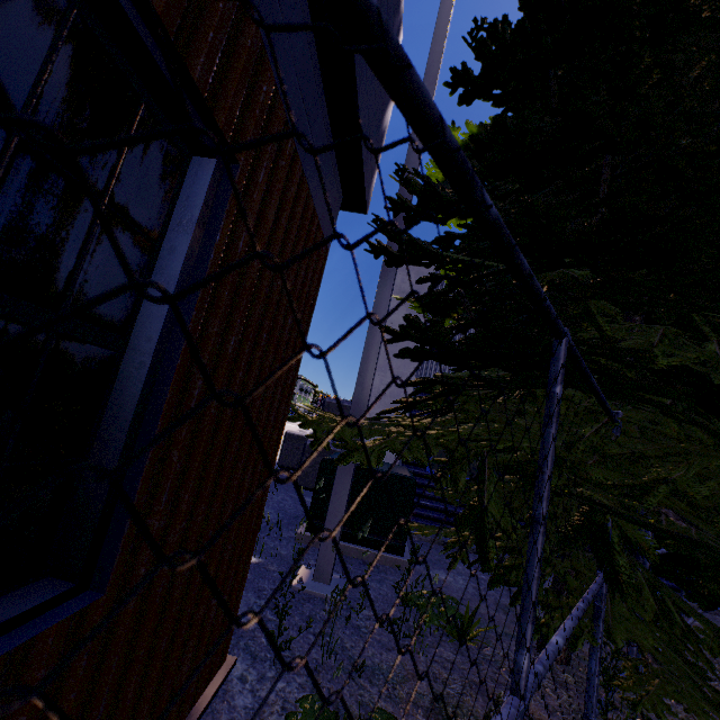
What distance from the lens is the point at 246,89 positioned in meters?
1.29

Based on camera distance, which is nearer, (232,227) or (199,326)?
(199,326)

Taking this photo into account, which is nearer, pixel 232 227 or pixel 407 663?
pixel 232 227

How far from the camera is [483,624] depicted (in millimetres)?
3531

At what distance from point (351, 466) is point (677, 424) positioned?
2.66 metres

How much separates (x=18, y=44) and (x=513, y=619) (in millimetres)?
5122

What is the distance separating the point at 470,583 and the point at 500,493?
231cm

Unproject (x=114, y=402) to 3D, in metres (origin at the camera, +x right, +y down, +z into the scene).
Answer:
(-0.78, 0.13, 1.14)

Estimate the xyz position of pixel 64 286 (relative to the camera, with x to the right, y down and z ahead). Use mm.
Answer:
(-755, -188, 920)

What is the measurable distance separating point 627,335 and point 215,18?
315cm

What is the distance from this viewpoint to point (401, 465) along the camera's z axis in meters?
6.29

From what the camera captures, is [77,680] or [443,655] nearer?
[77,680]

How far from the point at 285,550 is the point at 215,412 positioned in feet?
11.3

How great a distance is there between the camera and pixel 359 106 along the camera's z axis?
2.12 m

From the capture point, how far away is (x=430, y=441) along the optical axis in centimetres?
332

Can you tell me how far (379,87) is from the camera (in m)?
2.58

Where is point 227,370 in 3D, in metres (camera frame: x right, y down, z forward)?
(-0.58, 0.05, 1.57)

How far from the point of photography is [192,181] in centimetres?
128

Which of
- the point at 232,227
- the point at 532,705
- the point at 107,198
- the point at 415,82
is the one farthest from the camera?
the point at 532,705

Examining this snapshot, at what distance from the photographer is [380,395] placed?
0.40 m

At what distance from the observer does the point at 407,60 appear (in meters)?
0.41

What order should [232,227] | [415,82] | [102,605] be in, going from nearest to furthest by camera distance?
[415,82], [102,605], [232,227]

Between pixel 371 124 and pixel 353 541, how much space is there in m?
4.56
